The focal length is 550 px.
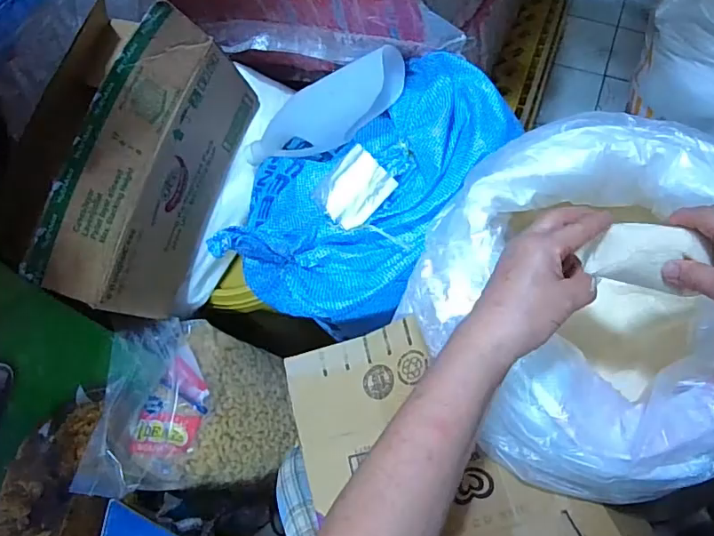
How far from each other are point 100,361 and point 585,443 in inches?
20.88

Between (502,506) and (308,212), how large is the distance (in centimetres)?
37.4

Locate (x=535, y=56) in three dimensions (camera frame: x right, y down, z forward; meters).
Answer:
(0.329, -0.414, 0.965)

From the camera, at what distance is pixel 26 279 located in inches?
19.32

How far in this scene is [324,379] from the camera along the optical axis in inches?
22.18

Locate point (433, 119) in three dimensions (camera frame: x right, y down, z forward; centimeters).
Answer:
(8.3, -16.9, 60.7)

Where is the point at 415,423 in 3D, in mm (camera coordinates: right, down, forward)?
(34, 95, 326)

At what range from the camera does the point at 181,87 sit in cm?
57.7

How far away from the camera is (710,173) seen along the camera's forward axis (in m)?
0.404

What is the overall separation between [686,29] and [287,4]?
0.646 meters

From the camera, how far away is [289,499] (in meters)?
0.538

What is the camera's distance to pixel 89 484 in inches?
23.15

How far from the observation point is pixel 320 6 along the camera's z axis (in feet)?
2.146

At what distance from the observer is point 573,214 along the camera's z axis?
0.383 meters

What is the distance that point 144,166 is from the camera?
0.578 meters

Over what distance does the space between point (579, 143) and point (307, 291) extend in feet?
1.046

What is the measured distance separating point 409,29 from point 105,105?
36.7cm
